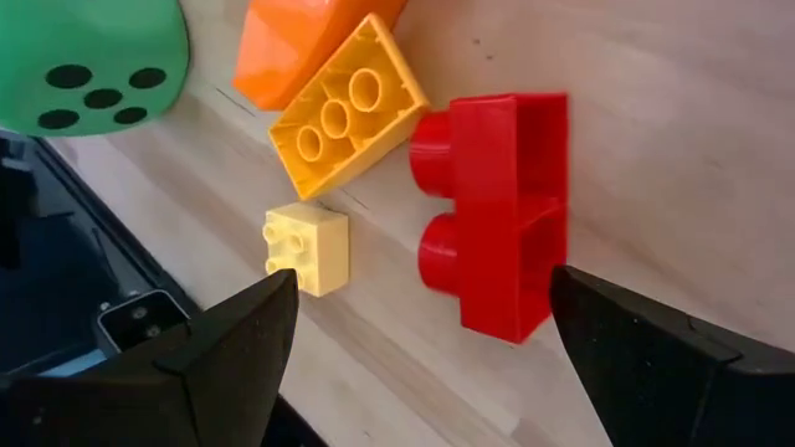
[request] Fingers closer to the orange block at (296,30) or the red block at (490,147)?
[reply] The red block
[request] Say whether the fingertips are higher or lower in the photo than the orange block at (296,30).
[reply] Lower
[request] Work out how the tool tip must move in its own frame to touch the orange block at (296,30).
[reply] Left 1.6 inches, then up 2.7 inches, then forward 1.7 inches
